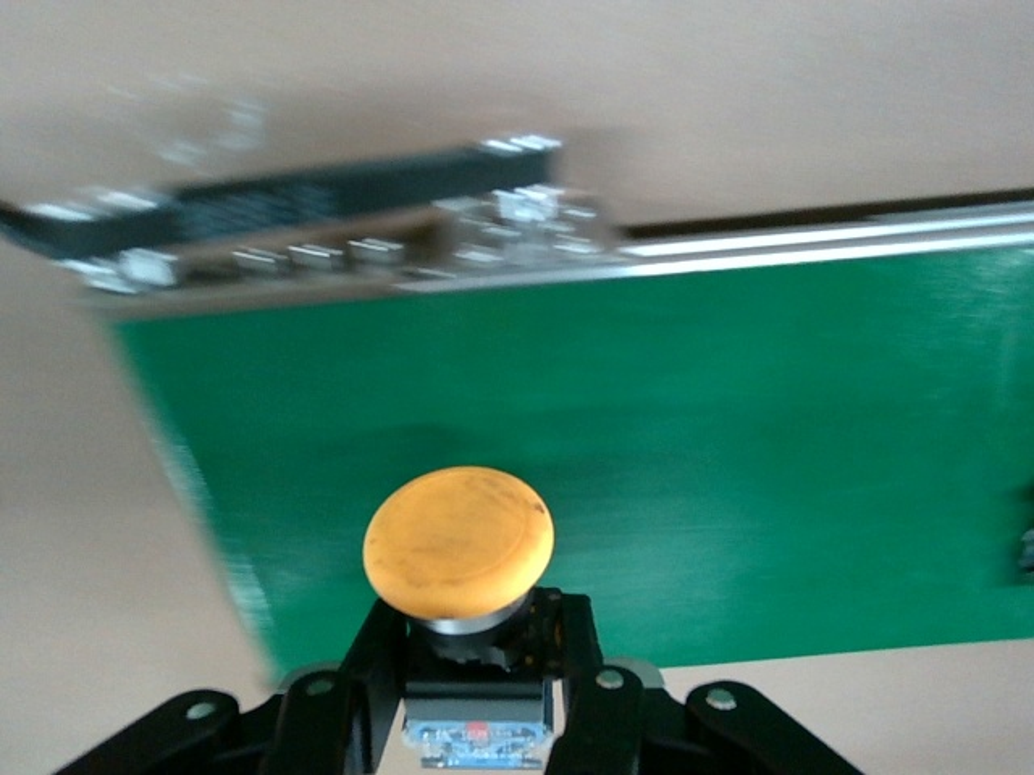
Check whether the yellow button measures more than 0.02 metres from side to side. Yep.
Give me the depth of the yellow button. 0.125 metres.
